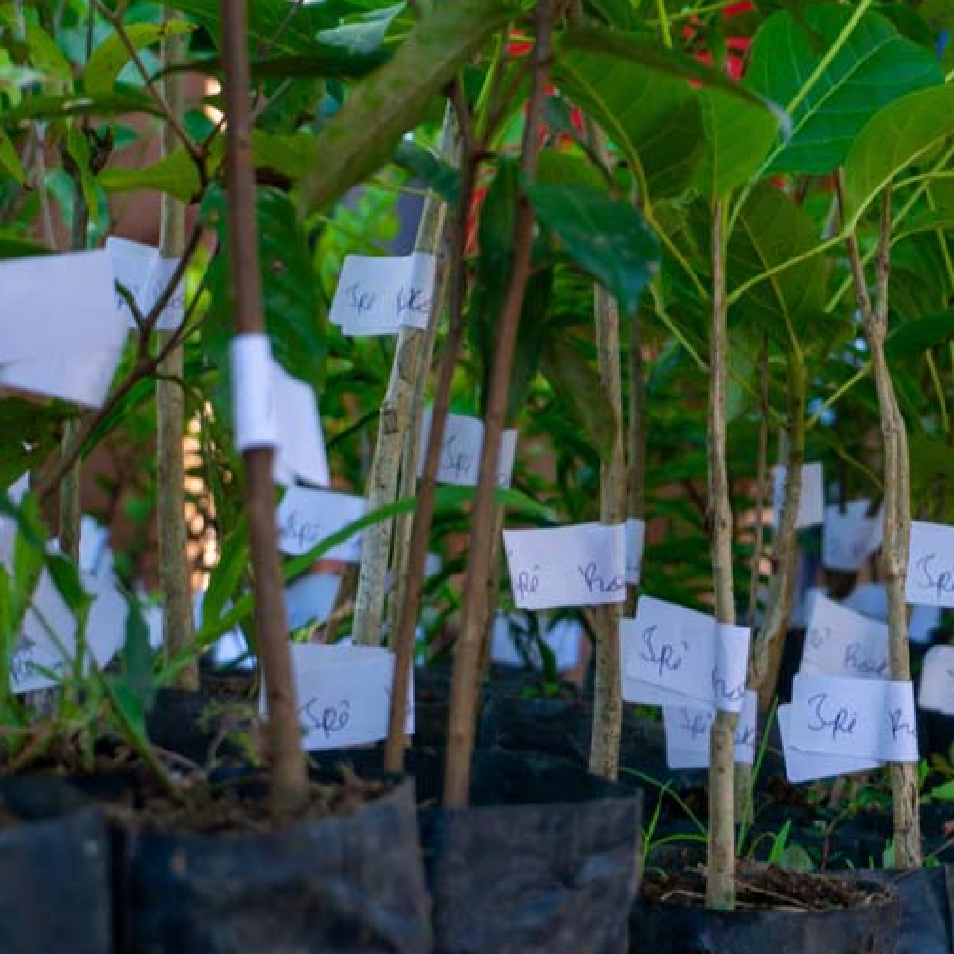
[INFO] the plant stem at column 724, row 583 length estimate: 30.5 cm
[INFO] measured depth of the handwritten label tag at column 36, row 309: 100.0 cm
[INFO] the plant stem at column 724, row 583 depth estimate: 120.4 cm
